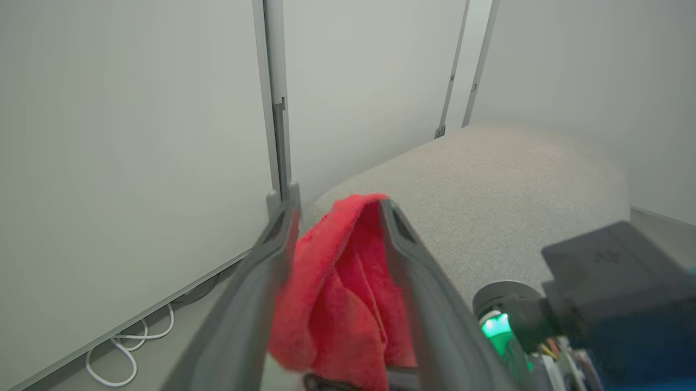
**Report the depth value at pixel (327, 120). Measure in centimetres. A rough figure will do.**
83 cm.

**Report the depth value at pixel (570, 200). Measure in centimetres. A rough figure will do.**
53 cm.

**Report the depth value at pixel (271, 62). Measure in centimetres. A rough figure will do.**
63 cm.

